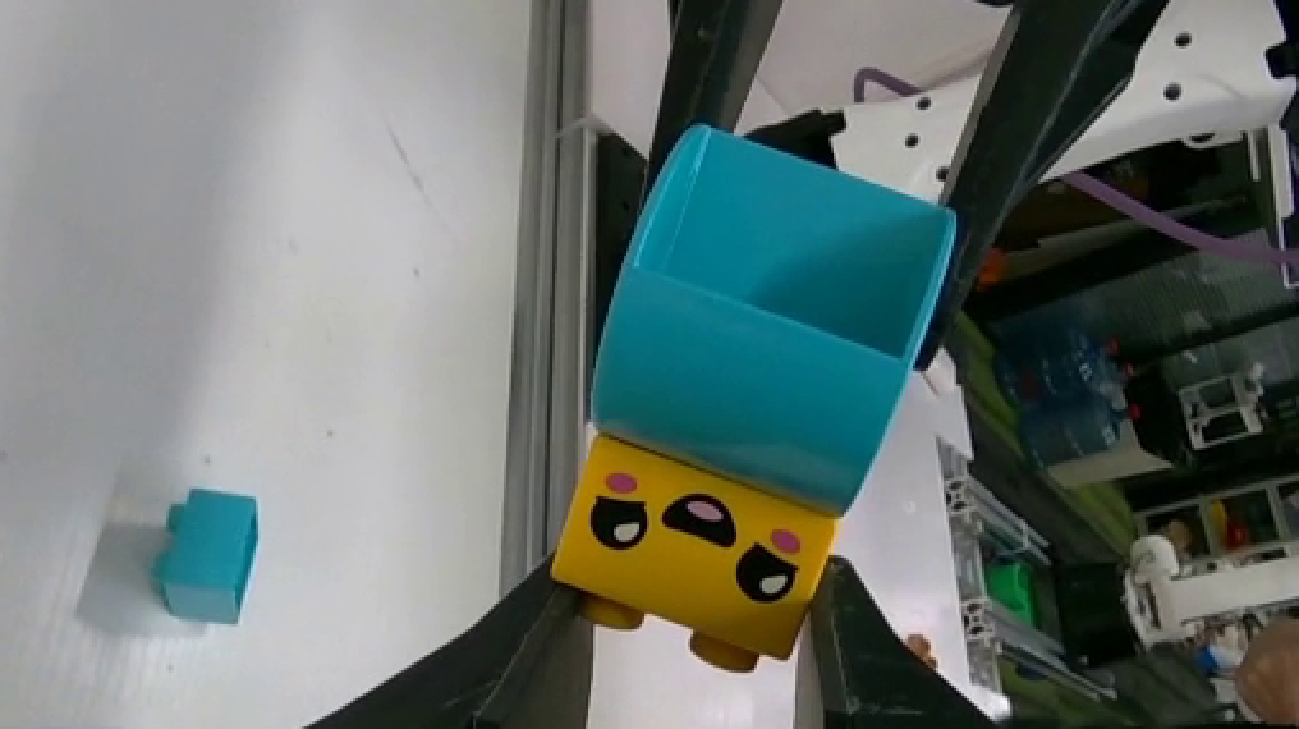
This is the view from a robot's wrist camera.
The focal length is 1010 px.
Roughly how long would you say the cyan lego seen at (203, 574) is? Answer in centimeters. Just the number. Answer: 4.1
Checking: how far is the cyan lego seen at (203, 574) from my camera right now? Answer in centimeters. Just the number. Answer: 29.3
